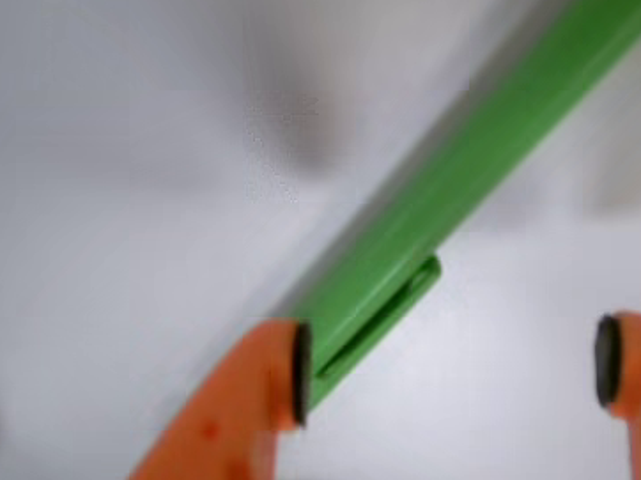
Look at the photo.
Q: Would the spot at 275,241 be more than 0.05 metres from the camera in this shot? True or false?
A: true
